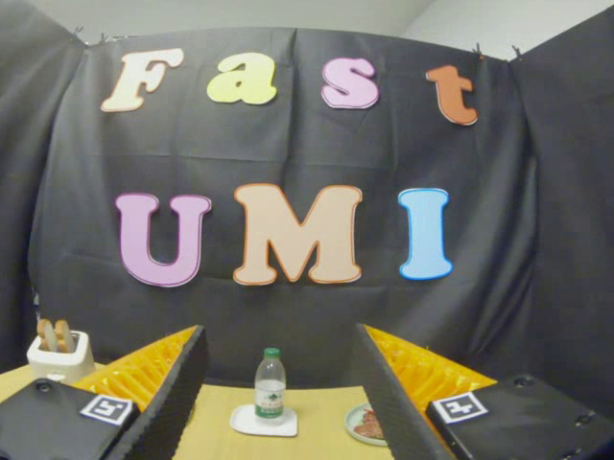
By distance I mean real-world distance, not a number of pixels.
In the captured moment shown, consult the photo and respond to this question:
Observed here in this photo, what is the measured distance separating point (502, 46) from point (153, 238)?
1891 millimetres

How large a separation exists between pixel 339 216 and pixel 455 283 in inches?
16.05

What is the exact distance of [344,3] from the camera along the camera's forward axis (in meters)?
1.971

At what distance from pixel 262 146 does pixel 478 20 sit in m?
1.715

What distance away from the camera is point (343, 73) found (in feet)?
3.175

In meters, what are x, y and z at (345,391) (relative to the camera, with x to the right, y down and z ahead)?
(0.108, 0.498, 0.733)

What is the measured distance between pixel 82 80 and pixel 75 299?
100.5 cm

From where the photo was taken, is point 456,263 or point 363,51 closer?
point 456,263

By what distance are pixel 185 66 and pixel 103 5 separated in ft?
6.186

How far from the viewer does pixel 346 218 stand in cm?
87.0

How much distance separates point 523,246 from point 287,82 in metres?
0.976

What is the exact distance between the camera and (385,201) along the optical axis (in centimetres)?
88.8

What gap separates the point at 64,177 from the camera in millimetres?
846

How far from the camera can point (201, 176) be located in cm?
87.8

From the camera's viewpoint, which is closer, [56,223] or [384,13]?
[56,223]

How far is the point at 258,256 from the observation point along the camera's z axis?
0.847 metres

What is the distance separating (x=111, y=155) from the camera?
0.875 meters

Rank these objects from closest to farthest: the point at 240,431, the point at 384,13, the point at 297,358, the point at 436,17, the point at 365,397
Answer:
the point at 240,431 → the point at 365,397 → the point at 297,358 → the point at 436,17 → the point at 384,13

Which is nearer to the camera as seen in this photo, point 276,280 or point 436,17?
point 276,280

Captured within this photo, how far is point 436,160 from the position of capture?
906mm

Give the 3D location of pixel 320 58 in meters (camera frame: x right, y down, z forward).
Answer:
(0.059, -0.704, 0.976)

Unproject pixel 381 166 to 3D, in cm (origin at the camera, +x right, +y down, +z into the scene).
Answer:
(22.4, -21.5, 90.4)

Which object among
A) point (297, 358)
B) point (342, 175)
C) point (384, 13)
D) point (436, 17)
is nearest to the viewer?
point (297, 358)
